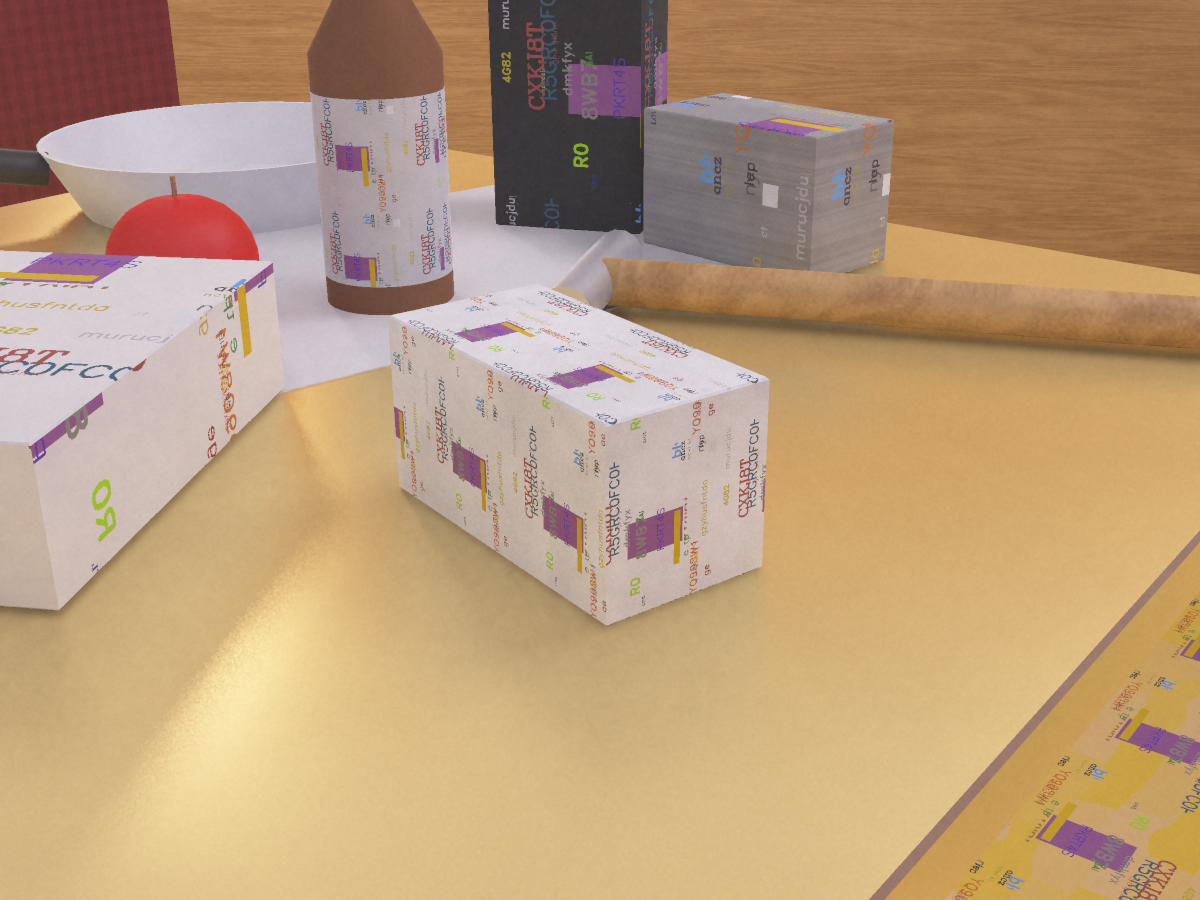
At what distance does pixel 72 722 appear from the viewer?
0.417 m

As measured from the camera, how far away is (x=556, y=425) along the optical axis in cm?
45.8

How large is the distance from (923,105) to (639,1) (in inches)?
97.92

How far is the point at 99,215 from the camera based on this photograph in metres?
0.919

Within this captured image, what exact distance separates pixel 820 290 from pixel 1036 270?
172 mm

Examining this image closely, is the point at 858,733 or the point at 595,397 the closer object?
the point at 858,733

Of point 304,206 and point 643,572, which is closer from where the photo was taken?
point 643,572

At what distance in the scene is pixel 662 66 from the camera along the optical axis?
0.911m

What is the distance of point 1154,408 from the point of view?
632mm

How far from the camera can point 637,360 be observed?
0.488m

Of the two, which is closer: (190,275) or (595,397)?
(595,397)

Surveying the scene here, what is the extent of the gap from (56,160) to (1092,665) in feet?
2.321

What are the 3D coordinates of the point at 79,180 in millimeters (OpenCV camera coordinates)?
(-320, -166, 897)

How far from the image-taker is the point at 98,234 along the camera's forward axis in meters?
0.913

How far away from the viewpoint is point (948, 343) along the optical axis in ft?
2.337

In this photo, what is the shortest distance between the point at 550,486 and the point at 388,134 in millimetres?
315

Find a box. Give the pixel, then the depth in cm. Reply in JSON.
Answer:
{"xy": [767, 183], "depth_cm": 80.0}

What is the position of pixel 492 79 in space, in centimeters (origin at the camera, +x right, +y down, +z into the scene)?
(-6.5, -22.6, 88.9)
